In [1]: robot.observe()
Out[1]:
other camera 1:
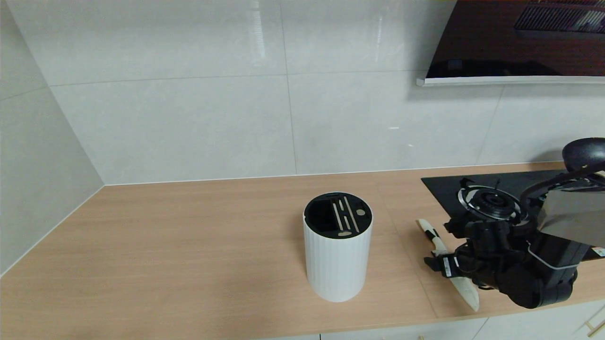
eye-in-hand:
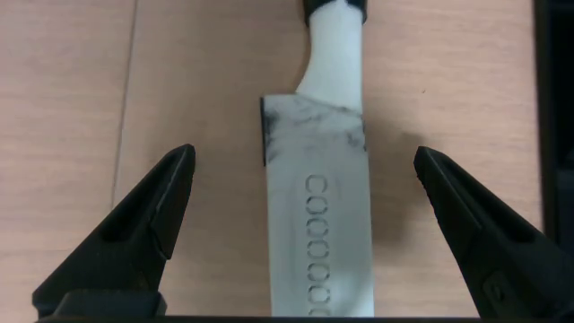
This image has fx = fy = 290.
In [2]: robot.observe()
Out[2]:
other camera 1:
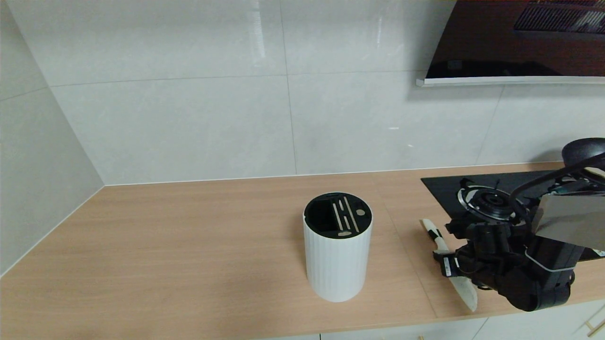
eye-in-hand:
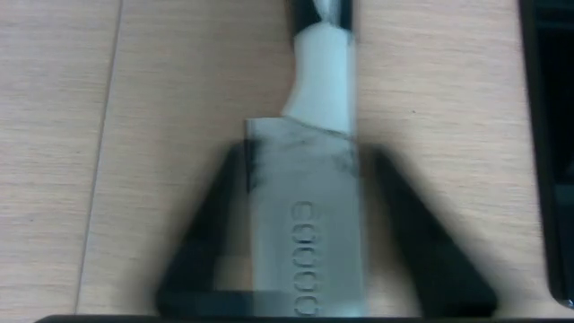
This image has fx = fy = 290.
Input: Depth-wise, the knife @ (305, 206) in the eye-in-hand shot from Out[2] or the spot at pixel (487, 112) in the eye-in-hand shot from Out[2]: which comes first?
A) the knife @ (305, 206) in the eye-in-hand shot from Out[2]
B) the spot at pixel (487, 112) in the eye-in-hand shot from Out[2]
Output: A) the knife @ (305, 206) in the eye-in-hand shot from Out[2]
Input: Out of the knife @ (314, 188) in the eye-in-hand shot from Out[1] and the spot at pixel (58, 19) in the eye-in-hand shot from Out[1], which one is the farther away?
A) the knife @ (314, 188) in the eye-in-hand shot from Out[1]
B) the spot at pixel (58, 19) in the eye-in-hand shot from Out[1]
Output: B) the spot at pixel (58, 19) in the eye-in-hand shot from Out[1]
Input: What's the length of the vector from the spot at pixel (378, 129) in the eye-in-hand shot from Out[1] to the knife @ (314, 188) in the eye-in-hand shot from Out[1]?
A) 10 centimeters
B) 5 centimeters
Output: B) 5 centimeters
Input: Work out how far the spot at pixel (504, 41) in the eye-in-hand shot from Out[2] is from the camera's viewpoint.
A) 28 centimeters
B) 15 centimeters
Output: B) 15 centimeters
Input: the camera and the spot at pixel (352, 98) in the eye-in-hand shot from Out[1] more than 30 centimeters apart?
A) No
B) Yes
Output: A) No
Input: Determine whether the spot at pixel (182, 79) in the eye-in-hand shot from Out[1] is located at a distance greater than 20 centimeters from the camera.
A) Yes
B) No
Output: B) No
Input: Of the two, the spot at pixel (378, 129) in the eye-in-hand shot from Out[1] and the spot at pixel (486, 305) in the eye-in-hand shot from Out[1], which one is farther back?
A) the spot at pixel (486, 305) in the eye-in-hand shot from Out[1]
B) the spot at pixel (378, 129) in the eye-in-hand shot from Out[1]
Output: B) the spot at pixel (378, 129) in the eye-in-hand shot from Out[1]
